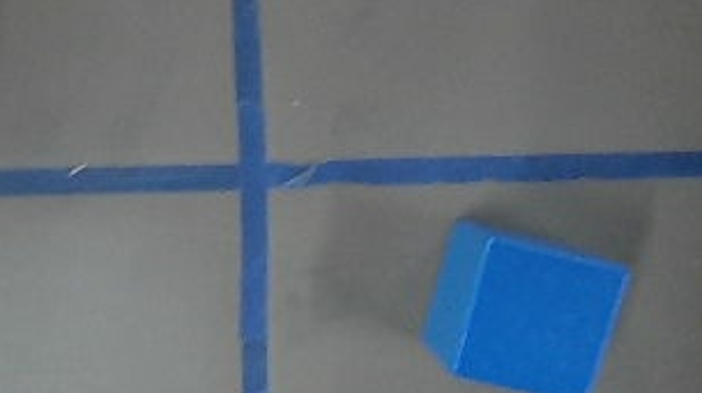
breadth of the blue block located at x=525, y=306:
6.2 centimeters.
